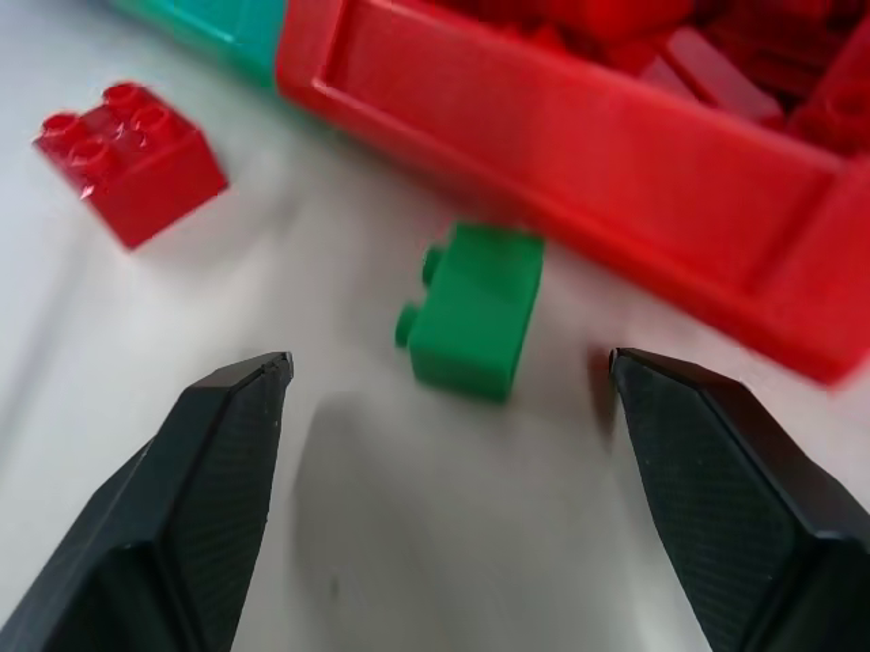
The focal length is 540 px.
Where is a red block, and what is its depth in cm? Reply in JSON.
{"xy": [132, 159], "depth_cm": 12.2}
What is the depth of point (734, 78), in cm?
9.5
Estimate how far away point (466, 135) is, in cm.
8.3
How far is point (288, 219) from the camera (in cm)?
13.4
